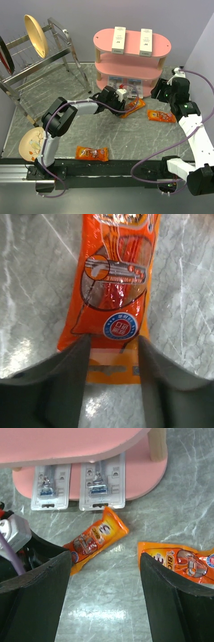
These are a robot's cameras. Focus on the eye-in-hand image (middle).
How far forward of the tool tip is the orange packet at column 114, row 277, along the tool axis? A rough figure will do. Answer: approx. 0.02 metres
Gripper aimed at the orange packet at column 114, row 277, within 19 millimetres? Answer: no
